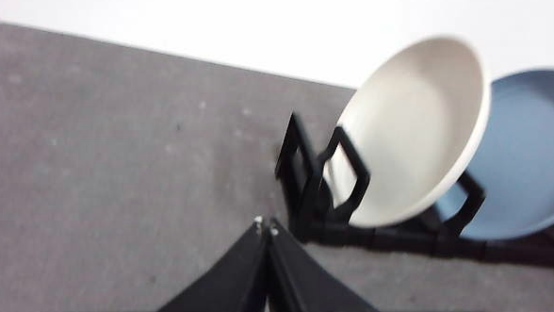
The range from the camera to the yellow plate located at (415, 132) is 42.6 cm.
Relative to my fingers, the yellow plate located at (415, 132) is on my right.
